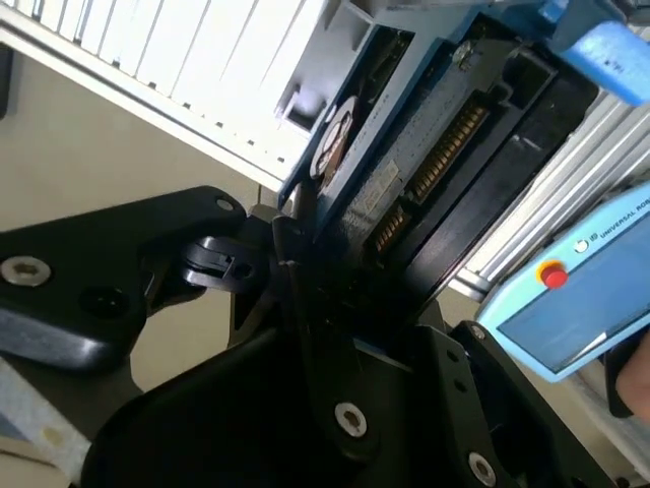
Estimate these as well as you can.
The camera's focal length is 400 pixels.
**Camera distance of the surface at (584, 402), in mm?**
roughly 938 mm

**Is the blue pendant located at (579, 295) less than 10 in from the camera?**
no

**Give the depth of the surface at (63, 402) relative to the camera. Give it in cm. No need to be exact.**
roughly 6 cm

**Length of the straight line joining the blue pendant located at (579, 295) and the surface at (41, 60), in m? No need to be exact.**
roughly 0.71 m

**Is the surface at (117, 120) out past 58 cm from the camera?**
yes

